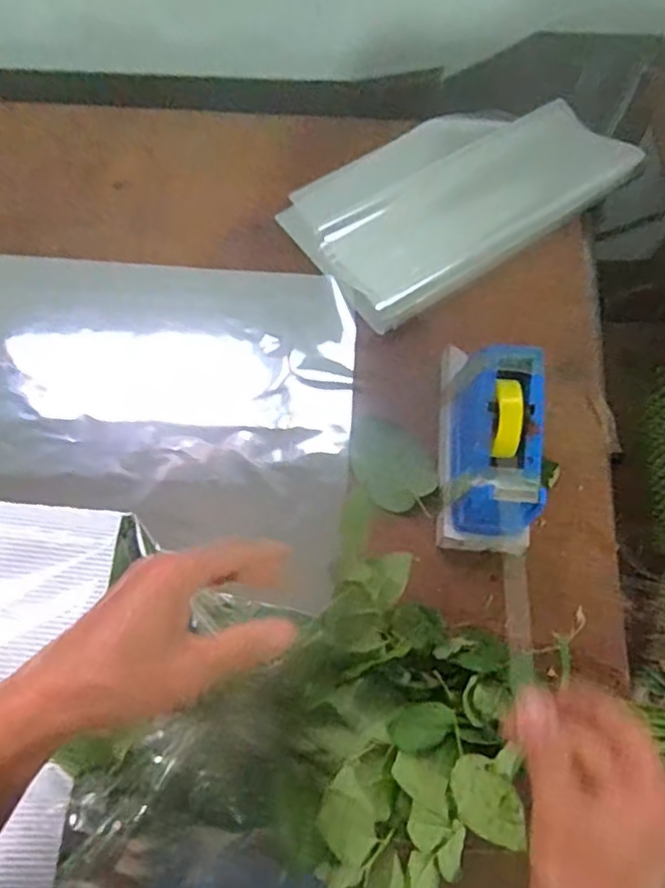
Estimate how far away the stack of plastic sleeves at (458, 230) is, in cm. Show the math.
Opposite edges: (358, 313), (635, 145)
Physical size: about 32.4 cm
Size in the image = sqrt((635 - 358)^2 + (313 - 145)^2) = 324 px
Focal length: about 660 px
Distance = focal length * physical size / size in the image = 660 * 32.4 / 324 = 66.0 cm
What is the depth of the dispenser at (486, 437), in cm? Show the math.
Opposite edges: (495, 345), (491, 552)
Physical size: about 16.7 cm
Size in the image = sqrt((495 - 491)^2 + (552 - 345)^2) = 207 px
Distance = focal length * physical size / size in the image = 660 * 16.7 / 207 = 53.2 cm
